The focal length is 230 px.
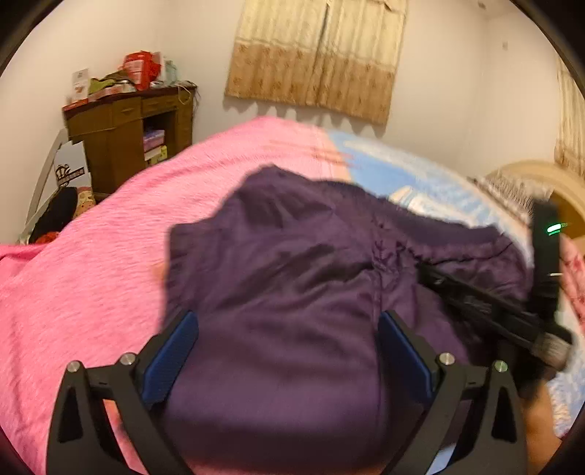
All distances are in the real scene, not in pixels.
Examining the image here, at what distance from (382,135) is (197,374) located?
223.5 cm

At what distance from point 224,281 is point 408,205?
1.362ft

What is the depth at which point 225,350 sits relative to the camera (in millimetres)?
104

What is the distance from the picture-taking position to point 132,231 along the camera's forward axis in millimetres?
199

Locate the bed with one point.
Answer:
[73, 285]

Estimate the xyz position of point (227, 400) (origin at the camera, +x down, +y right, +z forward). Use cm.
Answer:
(6.7, -2.6, 8.2)

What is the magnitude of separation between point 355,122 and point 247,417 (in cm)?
217.4

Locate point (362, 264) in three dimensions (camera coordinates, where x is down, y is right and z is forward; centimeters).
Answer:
(0.9, 5.3, 15.0)

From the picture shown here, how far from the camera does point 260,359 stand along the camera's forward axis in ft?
0.33

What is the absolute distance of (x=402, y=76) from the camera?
134.8cm

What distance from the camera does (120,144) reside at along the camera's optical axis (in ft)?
3.18

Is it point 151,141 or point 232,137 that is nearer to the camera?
point 232,137

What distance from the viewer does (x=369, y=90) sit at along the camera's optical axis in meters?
1.49

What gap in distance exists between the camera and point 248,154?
455 mm

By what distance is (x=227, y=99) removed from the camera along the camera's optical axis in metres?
1.69

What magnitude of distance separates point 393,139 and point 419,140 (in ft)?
0.93

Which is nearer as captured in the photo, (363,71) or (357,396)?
(357,396)

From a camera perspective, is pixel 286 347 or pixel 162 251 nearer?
pixel 286 347
